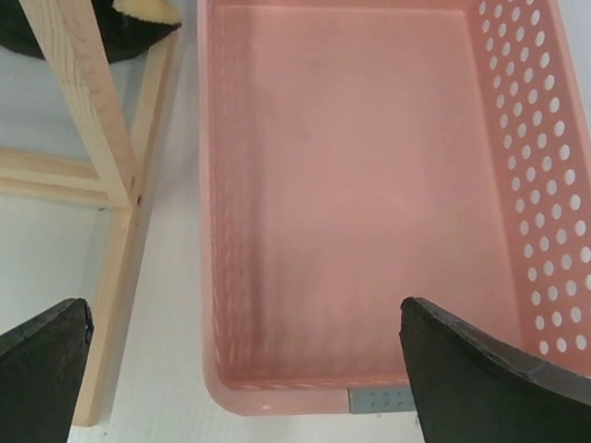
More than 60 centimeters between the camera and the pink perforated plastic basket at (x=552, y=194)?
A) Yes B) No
B) No
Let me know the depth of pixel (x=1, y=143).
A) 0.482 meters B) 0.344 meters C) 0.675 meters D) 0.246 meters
B) 0.344 meters
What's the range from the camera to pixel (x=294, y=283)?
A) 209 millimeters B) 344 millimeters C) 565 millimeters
B) 344 millimeters
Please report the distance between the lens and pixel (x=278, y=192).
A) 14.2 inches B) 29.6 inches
A) 14.2 inches
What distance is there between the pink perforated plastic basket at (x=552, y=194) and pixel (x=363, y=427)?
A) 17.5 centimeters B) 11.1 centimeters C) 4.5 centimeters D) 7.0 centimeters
A) 17.5 centimeters
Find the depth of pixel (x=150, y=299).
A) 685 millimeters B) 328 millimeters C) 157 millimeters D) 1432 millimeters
B) 328 millimeters
